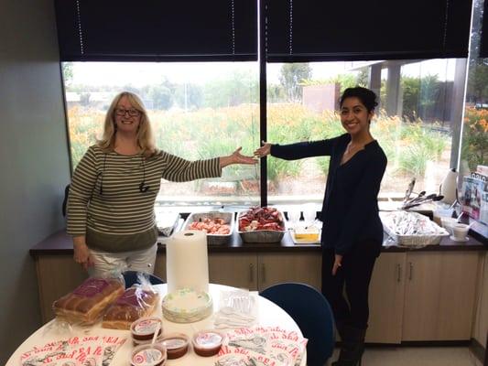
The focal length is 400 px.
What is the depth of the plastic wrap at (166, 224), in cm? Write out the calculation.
Edges: (167, 208), (167, 236)
Physical span ≈ 18.9 cm
Span in pixels = 236 - 208 = 28 px
Distance = focal length · physical span / span in pixels = 400 · 18.9 / 28 = 270.0 cm
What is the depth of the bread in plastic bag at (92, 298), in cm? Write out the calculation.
Edges: (62, 320), (121, 279)
Physical span ≈ 27.3 cm
Span in pixels = √((121 - 62)² + (320 - 279)²) = 72 px
Distance = focal length · physical span / span in pixels = 400 · 27.3 / 72 = 151.7 cm
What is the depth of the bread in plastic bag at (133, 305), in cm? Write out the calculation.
Edges: (109, 328), (153, 288)
Physical span ≈ 22.9 cm
Span in pixels = √((153 - 109)² + (328 - 288)²) = 59 px
Distance = focal length · physical span / span in pixels = 400 · 22.9 / 59 = 155.3 cm
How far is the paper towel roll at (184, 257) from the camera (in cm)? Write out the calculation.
Edges: (187, 230), (187, 289)
Physical span ≈ 23.6 cm
Span in pixels = 289 - 230 = 59 px
Distance = focal length · physical span / span in pixels = 400 · 23.6 / 59 = 160.0 cm
